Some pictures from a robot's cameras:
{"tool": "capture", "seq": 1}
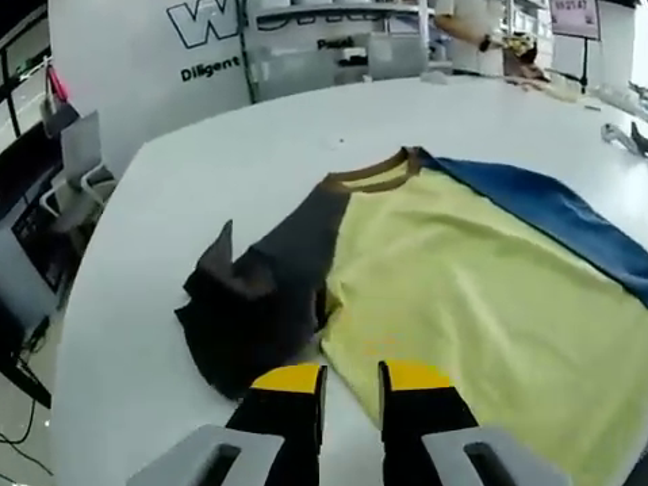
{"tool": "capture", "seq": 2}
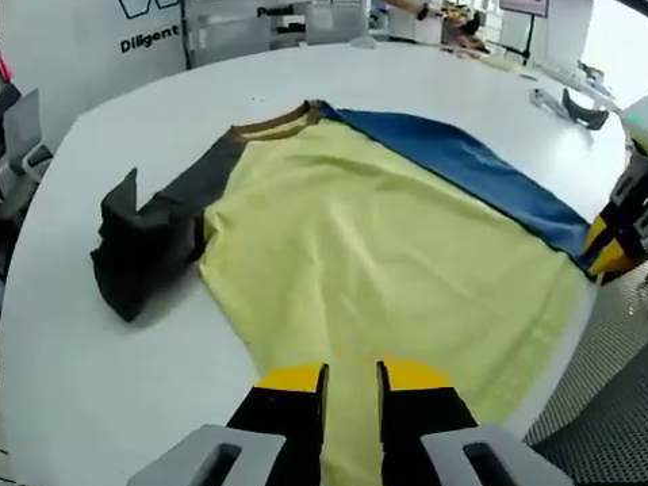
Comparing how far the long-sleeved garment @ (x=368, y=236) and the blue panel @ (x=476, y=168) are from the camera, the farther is the blue panel.
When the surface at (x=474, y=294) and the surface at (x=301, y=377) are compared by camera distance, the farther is the surface at (x=474, y=294).
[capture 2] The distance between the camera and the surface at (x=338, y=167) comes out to 29.6 centimeters.
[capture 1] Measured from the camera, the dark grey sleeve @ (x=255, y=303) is 19.7 centimeters away.
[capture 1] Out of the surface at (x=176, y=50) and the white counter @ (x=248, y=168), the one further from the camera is the surface at (x=176, y=50).
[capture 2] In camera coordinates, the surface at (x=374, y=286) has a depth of 19.6 centimeters.
